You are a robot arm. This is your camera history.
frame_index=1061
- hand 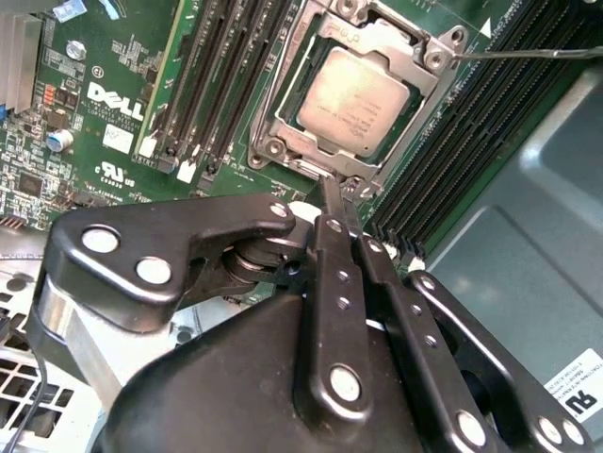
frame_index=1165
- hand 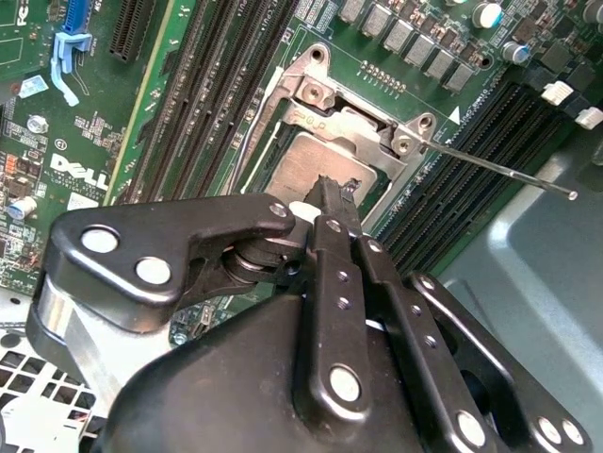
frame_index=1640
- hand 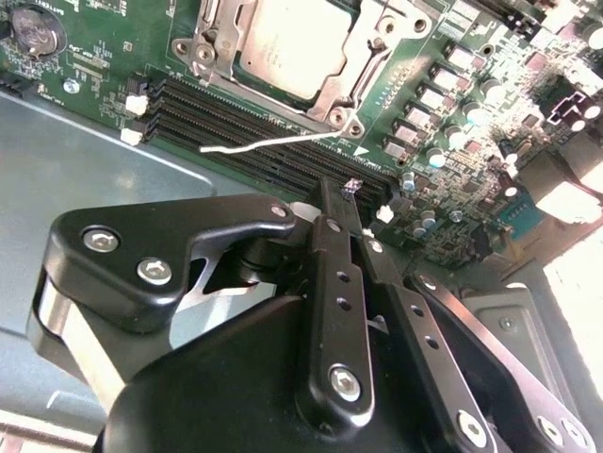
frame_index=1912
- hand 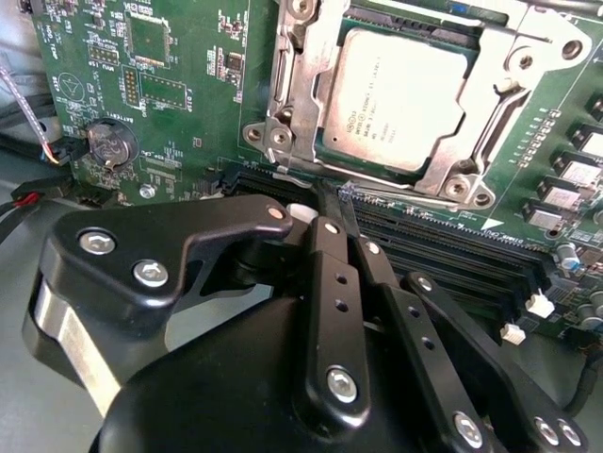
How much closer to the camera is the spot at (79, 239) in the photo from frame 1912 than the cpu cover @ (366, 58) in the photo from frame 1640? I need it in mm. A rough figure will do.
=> 93 mm
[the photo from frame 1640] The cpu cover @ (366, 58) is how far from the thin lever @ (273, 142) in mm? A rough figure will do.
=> approximately 65 mm
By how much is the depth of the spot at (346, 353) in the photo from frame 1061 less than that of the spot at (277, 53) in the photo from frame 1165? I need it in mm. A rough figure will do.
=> 80 mm
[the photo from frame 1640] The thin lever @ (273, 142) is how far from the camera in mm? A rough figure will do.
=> approximately 203 mm
